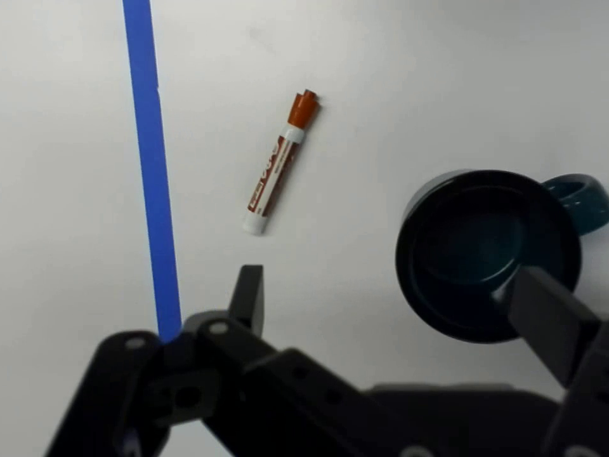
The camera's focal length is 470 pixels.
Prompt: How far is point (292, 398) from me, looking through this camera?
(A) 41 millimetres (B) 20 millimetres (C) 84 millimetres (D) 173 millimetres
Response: C

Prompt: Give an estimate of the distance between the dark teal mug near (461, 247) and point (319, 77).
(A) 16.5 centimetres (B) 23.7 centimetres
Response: A

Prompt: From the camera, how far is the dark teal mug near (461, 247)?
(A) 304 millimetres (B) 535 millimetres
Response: A

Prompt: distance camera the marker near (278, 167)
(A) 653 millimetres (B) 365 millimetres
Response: B

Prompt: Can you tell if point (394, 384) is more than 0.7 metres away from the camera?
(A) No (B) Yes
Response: A

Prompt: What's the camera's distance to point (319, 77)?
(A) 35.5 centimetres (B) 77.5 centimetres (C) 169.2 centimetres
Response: A

